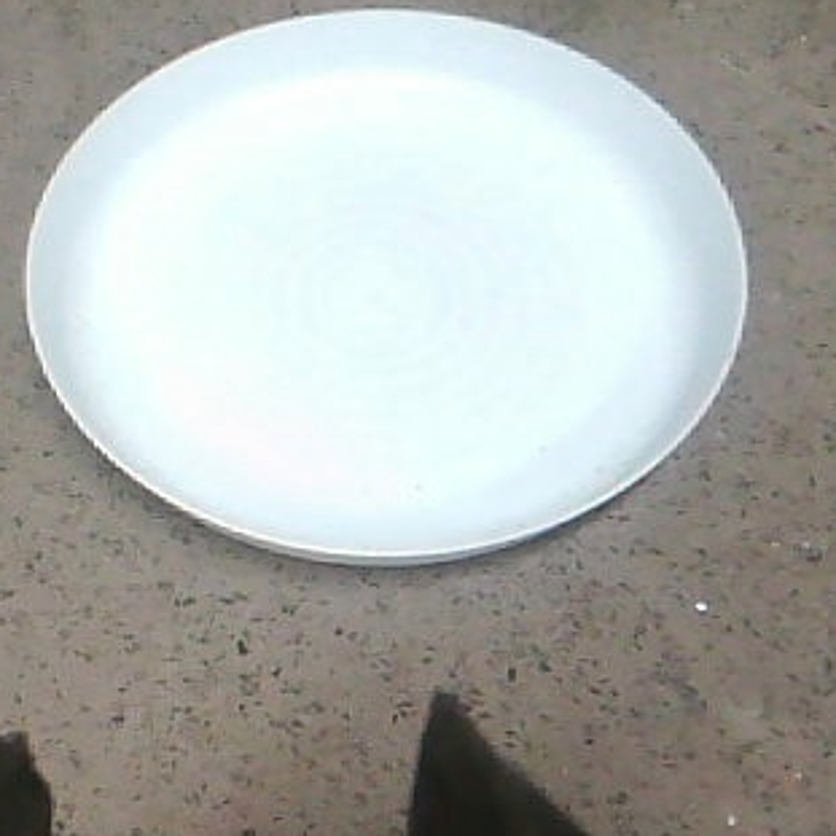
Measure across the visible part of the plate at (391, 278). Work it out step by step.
True size: about 18.2 cm
Edge pixels: (28, 287), (745, 287)
Size in pixels = 745 - 28 = 717 px
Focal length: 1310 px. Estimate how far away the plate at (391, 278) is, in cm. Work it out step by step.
Depth = focal length * true size / size in pixels = 1310 * 18.2 / 717 = 33.3 cm
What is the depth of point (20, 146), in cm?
39.8
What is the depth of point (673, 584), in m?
0.308
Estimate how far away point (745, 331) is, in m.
0.344
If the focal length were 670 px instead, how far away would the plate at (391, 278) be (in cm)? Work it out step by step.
Depth = focal length * true size / size in pixels = 670 * 18.2 / 717 = 17.0 cm
